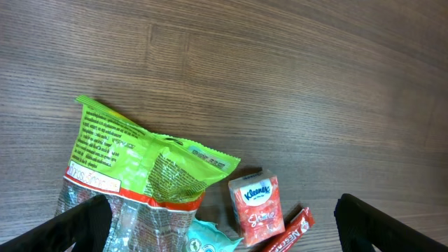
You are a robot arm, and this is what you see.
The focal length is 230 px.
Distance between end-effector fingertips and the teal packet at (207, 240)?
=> Roughly 15.9 centimeters.
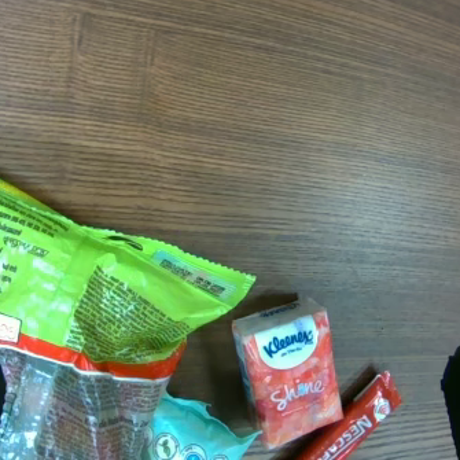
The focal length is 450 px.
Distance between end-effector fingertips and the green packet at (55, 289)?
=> Roughly 11.2 centimeters.
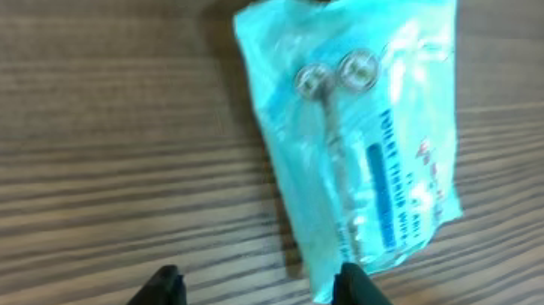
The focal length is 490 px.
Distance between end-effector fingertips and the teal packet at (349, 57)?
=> Roughly 9.3 centimeters.
